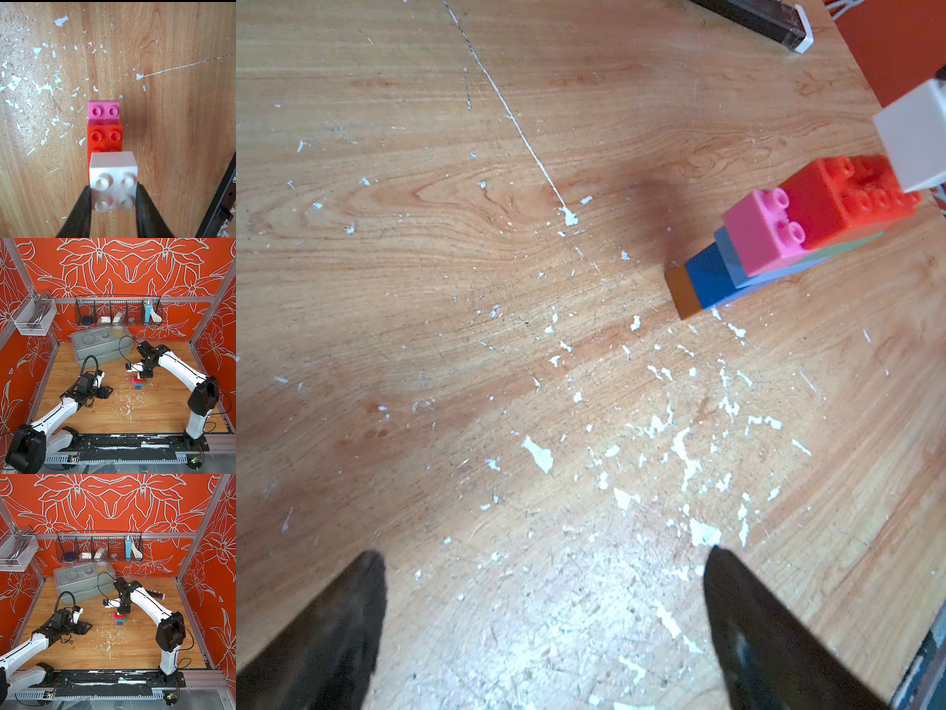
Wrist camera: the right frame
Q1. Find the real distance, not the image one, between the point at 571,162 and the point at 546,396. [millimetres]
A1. roughly 154 mm

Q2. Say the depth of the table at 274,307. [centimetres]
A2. roughly 15.8 cm

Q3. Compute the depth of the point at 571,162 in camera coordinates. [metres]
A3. roughly 0.269 m

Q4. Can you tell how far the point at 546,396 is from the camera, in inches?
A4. roughly 8.5 in

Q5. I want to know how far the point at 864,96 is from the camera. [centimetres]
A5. roughly 55.8 cm

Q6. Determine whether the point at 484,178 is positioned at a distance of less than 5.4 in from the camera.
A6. no

